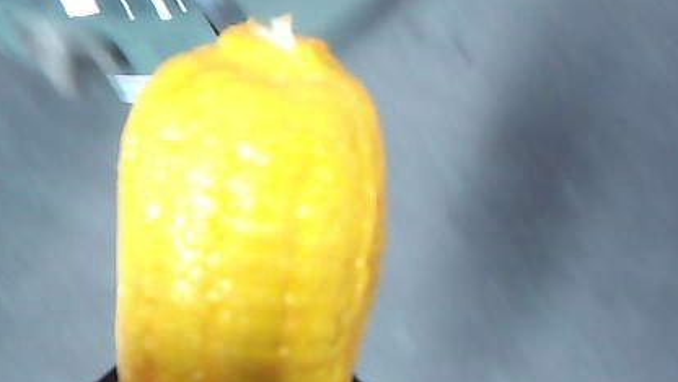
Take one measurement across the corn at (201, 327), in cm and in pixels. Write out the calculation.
Physical size ≈ 3.5 cm
Endpoints: (115, 325), (360, 332)
Apparent size = √((360 − 115)² + (332 − 325)²) = 245 px
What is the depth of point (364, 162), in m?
0.100
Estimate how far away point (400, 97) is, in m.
0.338
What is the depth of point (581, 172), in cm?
32.3
